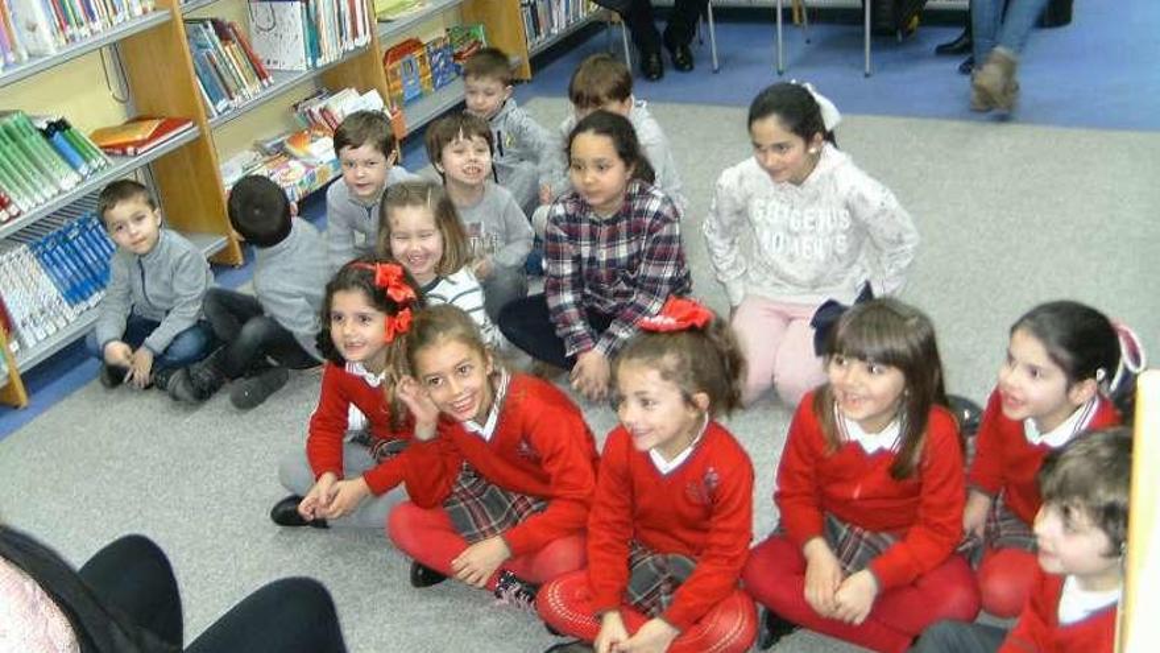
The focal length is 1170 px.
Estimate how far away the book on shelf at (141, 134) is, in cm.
366.4
